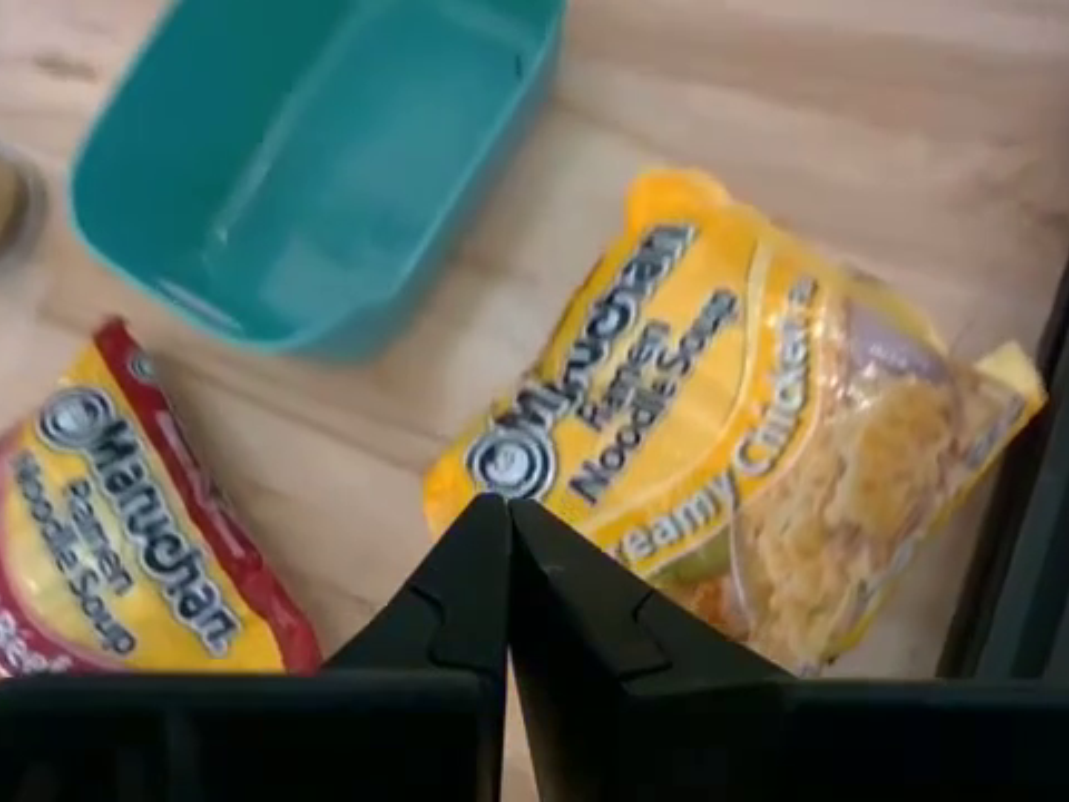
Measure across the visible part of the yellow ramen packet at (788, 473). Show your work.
Actual size ≈ 9.8 cm
Edges: (551, 343), (918, 545)
Size in the image = sqrt((918 - 551)^2 + (545 - 343)^2) = 419 px
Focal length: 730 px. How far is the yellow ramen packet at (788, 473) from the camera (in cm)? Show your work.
Distance = focal length * actual size / size in the image = 730 * 9.8 / 419 = 17.1 cm
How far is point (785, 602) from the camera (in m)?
0.166
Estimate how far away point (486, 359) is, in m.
0.234
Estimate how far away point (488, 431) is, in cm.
18.8
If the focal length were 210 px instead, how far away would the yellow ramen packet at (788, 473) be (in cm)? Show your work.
Distance = focal length * actual size / size in the image = 210 * 9.8 / 419 = 4.9 cm
